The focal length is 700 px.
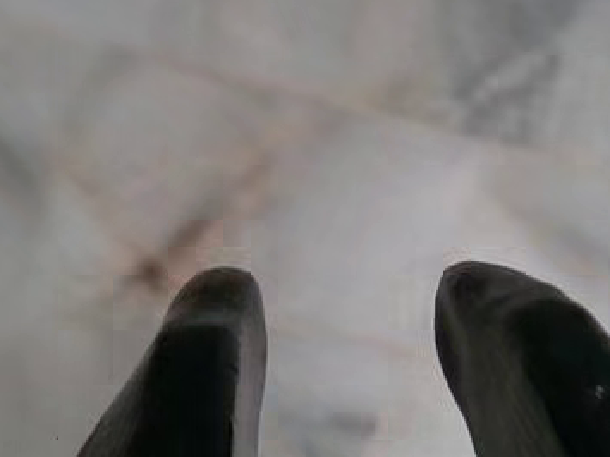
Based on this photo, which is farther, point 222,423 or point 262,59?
point 262,59

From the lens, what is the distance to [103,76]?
74.3 cm

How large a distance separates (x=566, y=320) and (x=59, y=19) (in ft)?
2.586

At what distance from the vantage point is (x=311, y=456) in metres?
0.592

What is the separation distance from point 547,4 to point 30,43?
1.841 feet

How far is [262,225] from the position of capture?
668 millimetres

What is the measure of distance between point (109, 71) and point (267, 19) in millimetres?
178

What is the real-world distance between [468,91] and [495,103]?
0.031 m

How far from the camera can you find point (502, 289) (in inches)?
3.36

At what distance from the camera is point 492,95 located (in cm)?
72.7

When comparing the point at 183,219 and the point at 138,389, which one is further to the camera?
the point at 183,219

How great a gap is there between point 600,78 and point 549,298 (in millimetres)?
737

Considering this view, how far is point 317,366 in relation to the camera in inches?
24.29

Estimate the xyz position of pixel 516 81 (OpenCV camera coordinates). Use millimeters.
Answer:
(218, -152, 732)

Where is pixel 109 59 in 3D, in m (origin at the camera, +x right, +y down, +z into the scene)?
(-0.212, -0.183, 0.747)

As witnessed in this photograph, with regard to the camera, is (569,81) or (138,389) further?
(569,81)

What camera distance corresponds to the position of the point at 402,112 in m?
0.717

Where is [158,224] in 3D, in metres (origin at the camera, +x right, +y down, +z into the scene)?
(-0.142, -0.004, 0.674)

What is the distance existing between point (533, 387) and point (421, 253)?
60.4cm

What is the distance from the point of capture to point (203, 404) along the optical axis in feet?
0.209

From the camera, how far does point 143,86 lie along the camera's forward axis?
2.412ft
